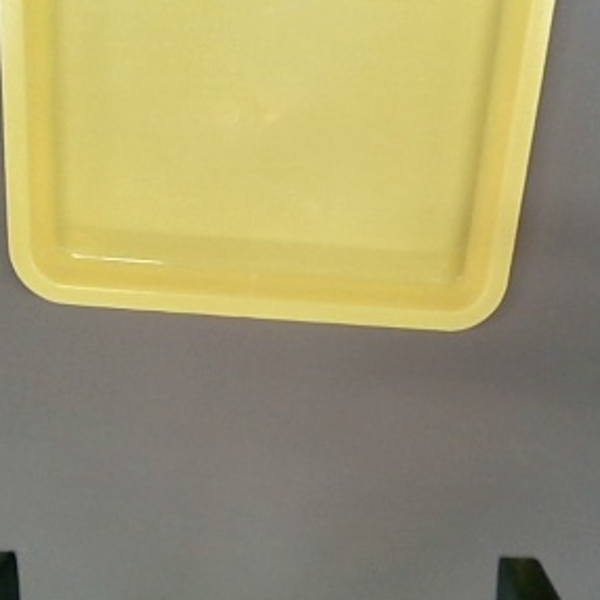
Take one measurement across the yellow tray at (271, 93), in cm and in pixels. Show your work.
True span ≈ 33.0 cm
Opposite edges: (5, 84), (534, 125)
Apparent span = √((534 − 5)² + (125 − 84)²) = 531 px
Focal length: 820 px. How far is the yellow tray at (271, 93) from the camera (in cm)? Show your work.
Depth = focal length × true span / apparent span = 820 × 33.0 / 531 = 51.0 cm
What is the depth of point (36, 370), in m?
0.593
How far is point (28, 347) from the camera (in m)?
0.587
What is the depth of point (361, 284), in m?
0.571
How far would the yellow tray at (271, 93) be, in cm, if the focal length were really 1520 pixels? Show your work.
Depth = focal length × true span / apparent span = 1520 × 33.0 / 531 = 94.5 cm
